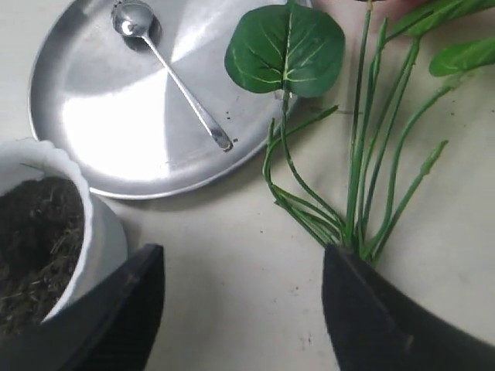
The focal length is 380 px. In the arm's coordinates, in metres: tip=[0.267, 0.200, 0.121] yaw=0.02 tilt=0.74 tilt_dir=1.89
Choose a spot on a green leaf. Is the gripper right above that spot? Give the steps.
Green leaf: pixel (286, 50)
Where the gripper would land: (296, 290)
Offset right in the picture: about 0.005 m (measured parallel to the ground, though from here the point appears left of the landing spot)
Offset up in the picture: about 0.146 m
Picture right, in the arm's axes = (cos(yaw), sin(yaw)) = (cos(0.02), sin(0.02)) = (1.000, 0.020)
Picture up, in the arm's axes = (-sin(yaw), cos(yaw)) = (-0.020, 1.000)
Move = offset right * picture right + offset up * picture up = 0.005 * (1.000, 0.020) + 0.146 * (-0.020, 1.000) = (0.002, 0.146) m
Goal = tip + move = (0.267, 0.200) + (0.002, 0.146) = (0.269, 0.346) m
Distance to move = sqrt(0.002^2 + 0.146^2) = 0.146 m
Lined up (within 0.02 m)? 0.146 >= 0.02, so no
